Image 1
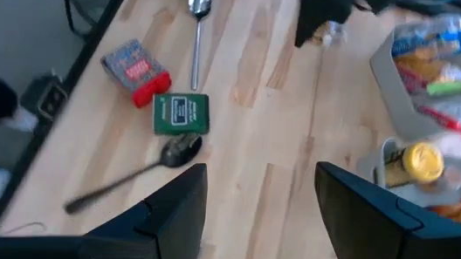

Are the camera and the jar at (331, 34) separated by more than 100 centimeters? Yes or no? no
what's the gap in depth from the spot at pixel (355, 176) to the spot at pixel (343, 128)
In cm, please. about 38.6 centimeters
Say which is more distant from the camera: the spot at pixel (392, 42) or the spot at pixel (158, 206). the spot at pixel (392, 42)
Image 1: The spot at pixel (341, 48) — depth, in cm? about 53.3 centimeters
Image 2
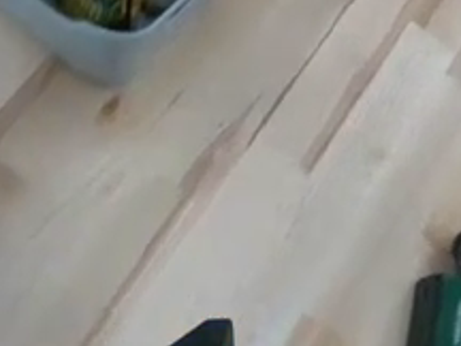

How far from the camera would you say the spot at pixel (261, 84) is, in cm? about 47.4 centimeters
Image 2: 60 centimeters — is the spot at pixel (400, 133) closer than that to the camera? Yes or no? yes
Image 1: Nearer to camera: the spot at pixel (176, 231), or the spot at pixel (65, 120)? the spot at pixel (176, 231)
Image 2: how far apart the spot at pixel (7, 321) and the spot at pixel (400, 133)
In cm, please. about 28.5 centimeters
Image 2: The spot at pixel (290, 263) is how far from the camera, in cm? about 44.0 centimeters
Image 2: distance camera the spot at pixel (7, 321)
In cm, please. about 39.0 centimeters
